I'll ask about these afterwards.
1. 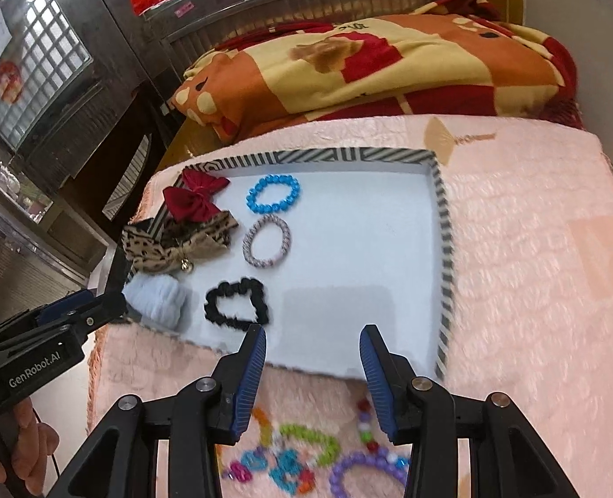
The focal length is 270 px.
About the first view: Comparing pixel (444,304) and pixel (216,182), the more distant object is pixel (216,182).
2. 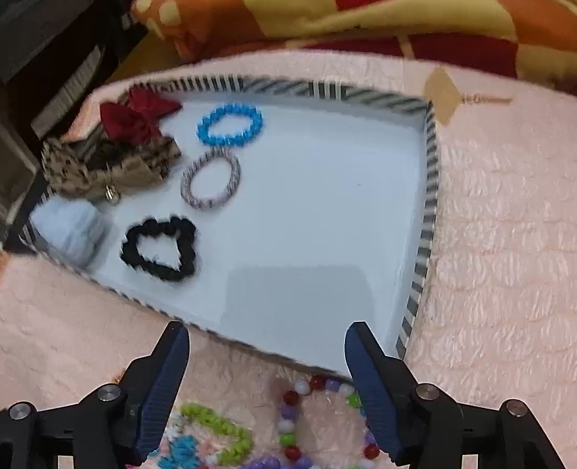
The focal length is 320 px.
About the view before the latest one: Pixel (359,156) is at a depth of 279 millimeters.
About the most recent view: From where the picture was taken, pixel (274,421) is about 169 millimeters away.
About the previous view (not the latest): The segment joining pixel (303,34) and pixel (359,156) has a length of 299 millimeters.
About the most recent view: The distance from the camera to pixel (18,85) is 303 millimeters.
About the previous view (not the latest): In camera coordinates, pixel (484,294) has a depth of 198 millimeters.
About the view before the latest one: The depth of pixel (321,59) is 285 millimeters.
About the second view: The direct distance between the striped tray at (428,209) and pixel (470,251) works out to 51 millimeters.
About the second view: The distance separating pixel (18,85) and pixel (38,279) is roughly 307 millimeters.
